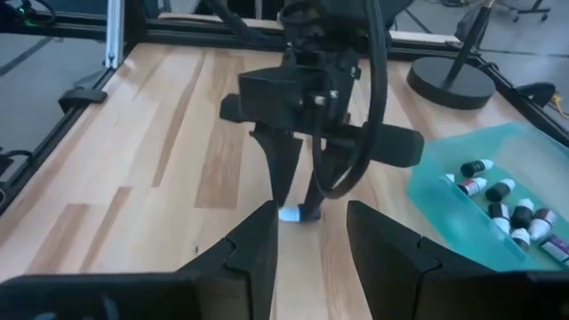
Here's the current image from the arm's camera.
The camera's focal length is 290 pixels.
Along the viewing direction, how far away is the spot at column 520, row 38 in cm?
321.6
The spot at column 4, row 142 to the spot at column 108, row 123, how far in cm?
11.1
What is the depth value of the spot at column 444, row 254 in cm?
6.4
the depth at the spot at column 389, row 230 in cm?
7.8
ok so the spot at column 79, row 35 and the spot at column 108, row 123, which one is further away from the camera in this shot
spot at column 79, row 35
Depth reading at the spot at column 536, row 239 in cm?
31.0
